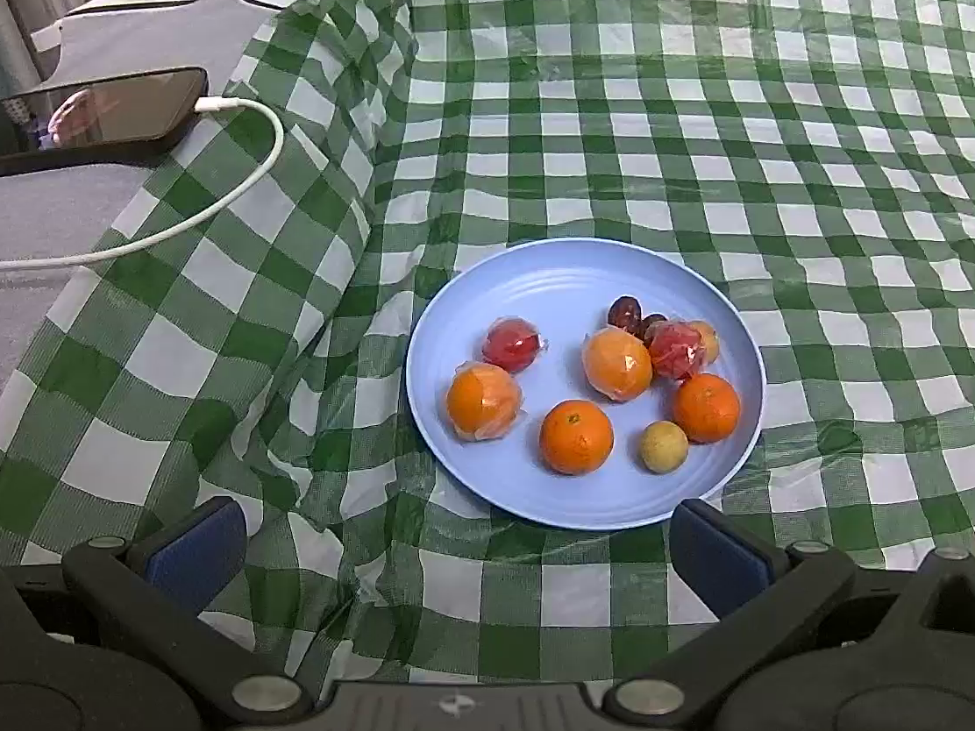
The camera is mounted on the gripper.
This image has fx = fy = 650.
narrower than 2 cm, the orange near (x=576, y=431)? no
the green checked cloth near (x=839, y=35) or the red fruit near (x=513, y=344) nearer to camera the red fruit
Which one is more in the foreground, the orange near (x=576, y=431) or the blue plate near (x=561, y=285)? the orange
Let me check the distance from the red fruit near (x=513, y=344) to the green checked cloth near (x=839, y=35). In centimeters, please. about 51.5 cm
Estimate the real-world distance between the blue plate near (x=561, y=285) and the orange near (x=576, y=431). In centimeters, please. about 12.0 cm
